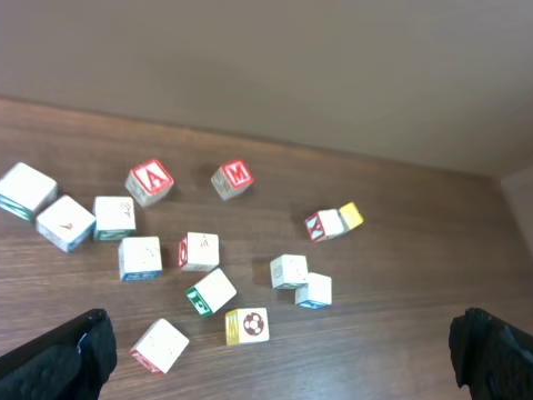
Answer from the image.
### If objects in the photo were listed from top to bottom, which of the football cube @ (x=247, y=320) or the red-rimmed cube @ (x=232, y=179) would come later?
The football cube

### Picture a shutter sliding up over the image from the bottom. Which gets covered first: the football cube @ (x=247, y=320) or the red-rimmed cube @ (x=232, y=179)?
The football cube

